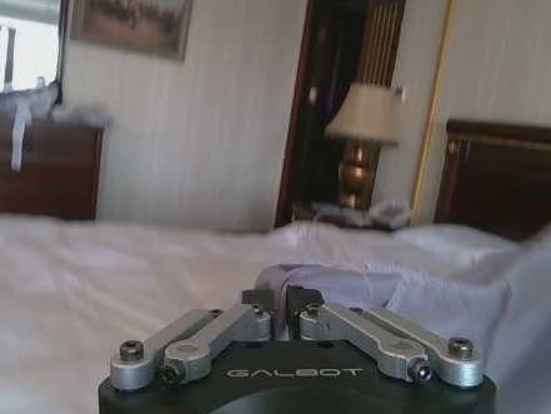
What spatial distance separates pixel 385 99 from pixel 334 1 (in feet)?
4.580

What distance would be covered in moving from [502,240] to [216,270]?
4.566ft

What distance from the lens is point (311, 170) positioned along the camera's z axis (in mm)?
4153

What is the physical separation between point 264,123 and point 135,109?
106.7 centimetres

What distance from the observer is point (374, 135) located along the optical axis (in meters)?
2.757

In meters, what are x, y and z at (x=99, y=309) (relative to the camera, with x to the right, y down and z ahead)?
(-0.380, 0.221, 1.053)

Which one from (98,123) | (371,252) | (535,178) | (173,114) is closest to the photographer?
(371,252)

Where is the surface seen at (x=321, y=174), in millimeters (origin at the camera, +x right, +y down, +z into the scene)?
(379, -272, 4096)

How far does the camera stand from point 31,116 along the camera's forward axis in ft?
9.189

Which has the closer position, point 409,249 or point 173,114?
point 409,249

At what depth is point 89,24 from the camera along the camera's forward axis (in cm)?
326.3

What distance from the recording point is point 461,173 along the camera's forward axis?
8.249 ft

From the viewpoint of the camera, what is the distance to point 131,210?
146.46 inches

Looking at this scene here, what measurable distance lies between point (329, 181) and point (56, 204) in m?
2.085

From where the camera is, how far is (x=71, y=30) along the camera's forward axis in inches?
126.88

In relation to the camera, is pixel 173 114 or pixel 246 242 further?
pixel 173 114

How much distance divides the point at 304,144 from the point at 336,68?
0.674m

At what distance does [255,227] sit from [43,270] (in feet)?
10.066

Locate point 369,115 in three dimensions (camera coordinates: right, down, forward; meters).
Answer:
(0.525, -0.514, 2.772)

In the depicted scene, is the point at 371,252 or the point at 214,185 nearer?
the point at 371,252

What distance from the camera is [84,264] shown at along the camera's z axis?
1313 millimetres

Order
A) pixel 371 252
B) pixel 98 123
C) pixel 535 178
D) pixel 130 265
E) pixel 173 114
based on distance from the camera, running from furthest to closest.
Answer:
1. pixel 173 114
2. pixel 98 123
3. pixel 535 178
4. pixel 371 252
5. pixel 130 265

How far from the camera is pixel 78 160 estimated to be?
2984 mm
